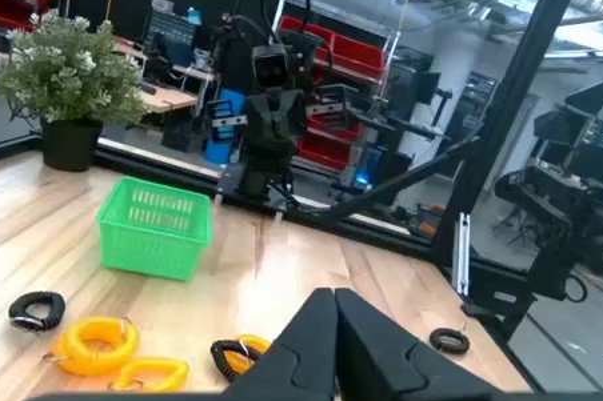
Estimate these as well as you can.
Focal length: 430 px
Does the orange keychain located at (98, 344) lie on the left-hand or right-hand side of the gripper? Pretty sure it's left.
Before grasping, in my camera's picture, do I need to go up or down to point straight at the orange keychain located at (98, 344)? In the picture, down.
How far must the jaws travel forward to reach the level of the orange keychain located at (98, 344)? Around 19.0 cm forward.
